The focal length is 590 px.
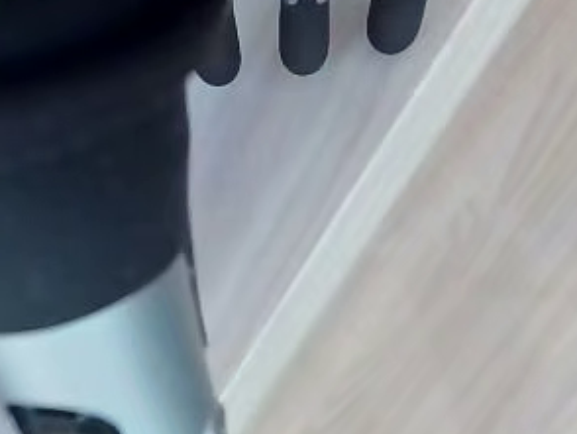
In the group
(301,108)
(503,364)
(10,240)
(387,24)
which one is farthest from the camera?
(503,364)

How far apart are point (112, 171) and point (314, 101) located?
0.478 ft

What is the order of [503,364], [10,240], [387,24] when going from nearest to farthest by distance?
[10,240] < [387,24] < [503,364]

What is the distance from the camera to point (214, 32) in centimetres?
6.4

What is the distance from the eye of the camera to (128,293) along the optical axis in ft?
0.208

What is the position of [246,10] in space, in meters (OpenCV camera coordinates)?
(-0.016, -0.074, 0.213)

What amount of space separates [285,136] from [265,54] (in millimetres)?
32

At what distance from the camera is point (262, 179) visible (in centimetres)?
20.4

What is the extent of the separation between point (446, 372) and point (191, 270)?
1.661 ft

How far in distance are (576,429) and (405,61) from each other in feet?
1.352

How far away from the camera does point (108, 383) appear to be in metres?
0.066

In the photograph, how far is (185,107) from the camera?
0.201 feet

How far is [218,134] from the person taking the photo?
0.716 feet

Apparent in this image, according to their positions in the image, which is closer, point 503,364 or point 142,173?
point 142,173

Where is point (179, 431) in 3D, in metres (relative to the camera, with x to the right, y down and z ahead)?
(-0.013, 0.026, 0.071)

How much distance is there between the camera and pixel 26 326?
6.0 centimetres

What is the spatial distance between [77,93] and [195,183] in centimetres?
17.6

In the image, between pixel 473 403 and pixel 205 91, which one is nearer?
pixel 205 91

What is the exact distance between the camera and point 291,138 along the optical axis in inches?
7.78

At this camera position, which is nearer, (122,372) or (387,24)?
(122,372)

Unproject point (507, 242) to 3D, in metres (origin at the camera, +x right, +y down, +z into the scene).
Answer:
(0.185, 0.022, 0.523)

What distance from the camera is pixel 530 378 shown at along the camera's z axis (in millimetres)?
493

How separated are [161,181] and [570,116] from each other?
516mm
